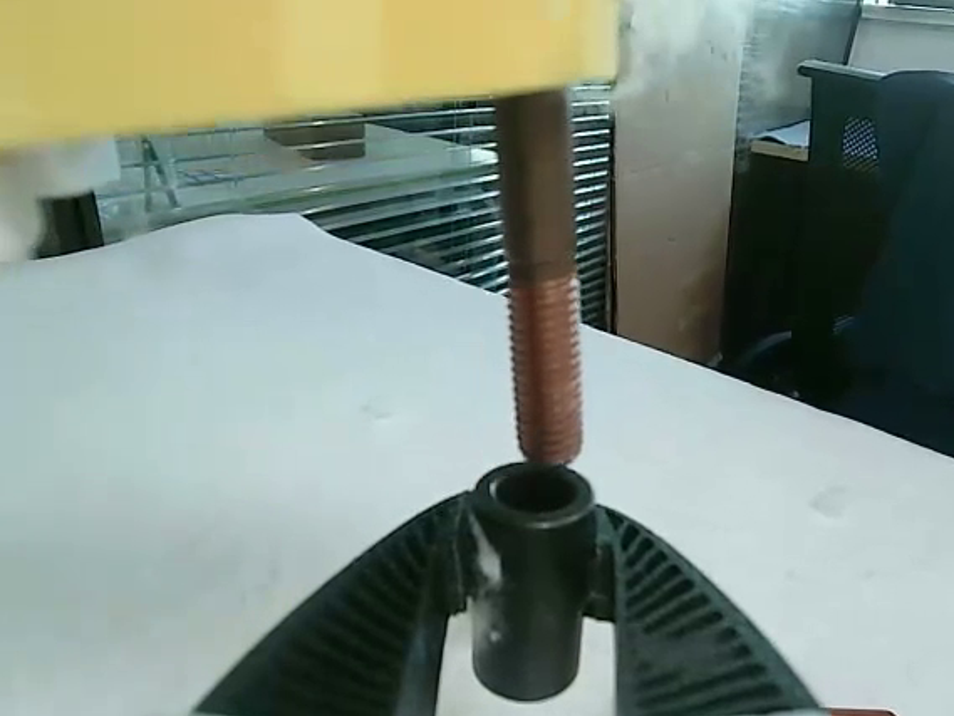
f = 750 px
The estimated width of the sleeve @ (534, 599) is 2.2 cm.
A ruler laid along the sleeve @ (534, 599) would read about 4.1 cm.
